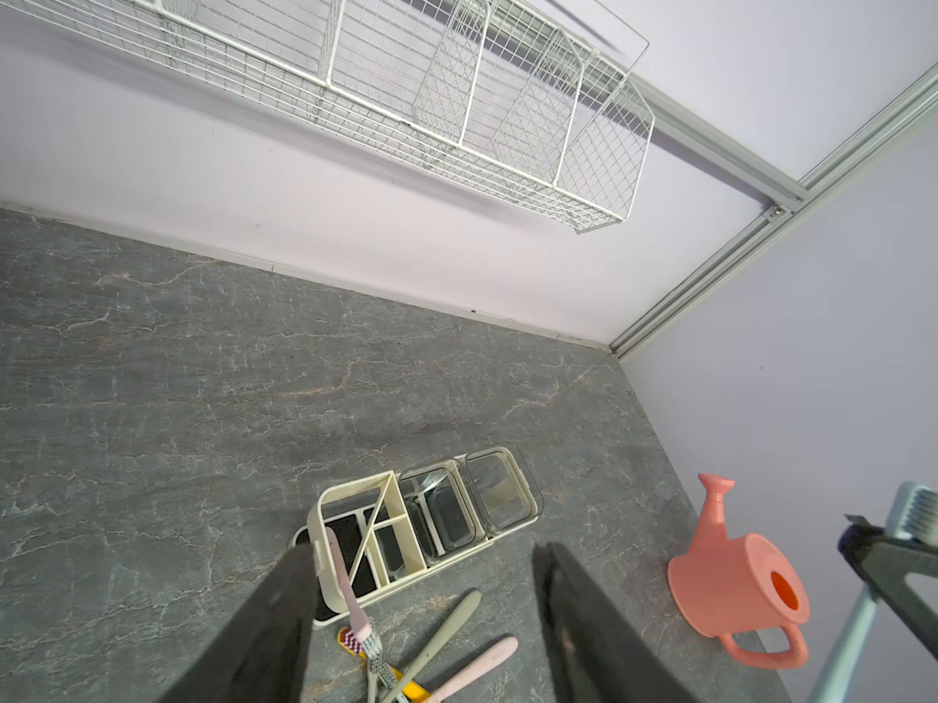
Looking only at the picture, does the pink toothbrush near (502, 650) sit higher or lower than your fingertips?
lower
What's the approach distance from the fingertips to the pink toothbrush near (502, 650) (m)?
~0.168 m
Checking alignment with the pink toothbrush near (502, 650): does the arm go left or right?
right
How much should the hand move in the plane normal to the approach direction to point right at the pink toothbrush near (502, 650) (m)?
right: 0.086 m, then down: 0.358 m
